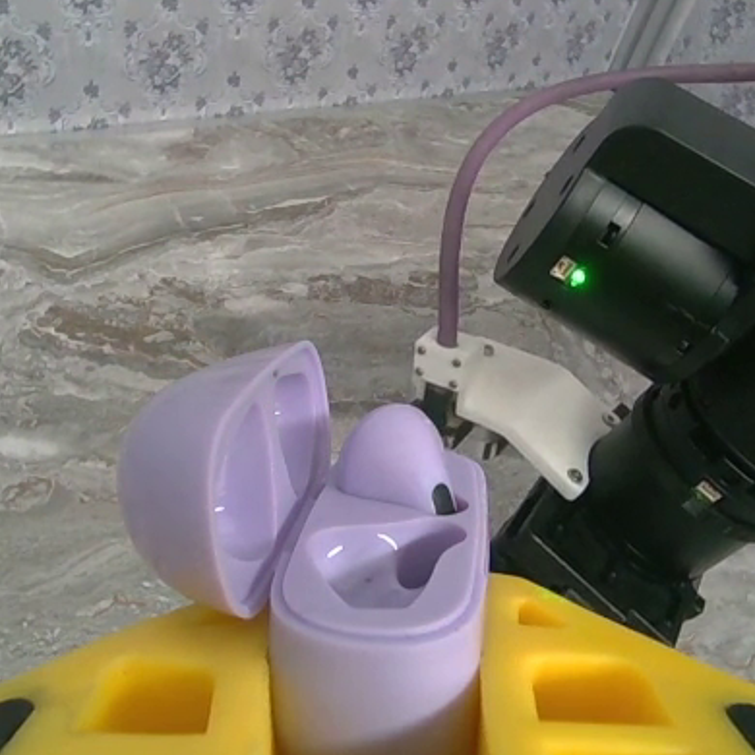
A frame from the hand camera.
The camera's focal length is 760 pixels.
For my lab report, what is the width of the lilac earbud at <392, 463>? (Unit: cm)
1.2 cm
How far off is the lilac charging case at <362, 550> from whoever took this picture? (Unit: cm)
7.8 cm
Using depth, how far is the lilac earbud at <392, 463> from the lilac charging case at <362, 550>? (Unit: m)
0.012 m
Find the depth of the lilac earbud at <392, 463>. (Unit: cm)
8.7 cm
